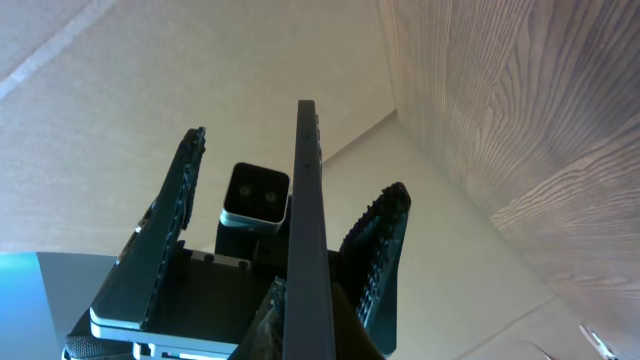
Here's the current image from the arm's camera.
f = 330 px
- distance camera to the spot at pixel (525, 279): 0.770 meters.
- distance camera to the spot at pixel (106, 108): 0.429 meters.
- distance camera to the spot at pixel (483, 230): 0.823 meters.
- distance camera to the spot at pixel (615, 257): 0.426 meters.
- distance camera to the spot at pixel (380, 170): 0.949 meters.
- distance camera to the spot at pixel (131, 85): 0.424 meters.
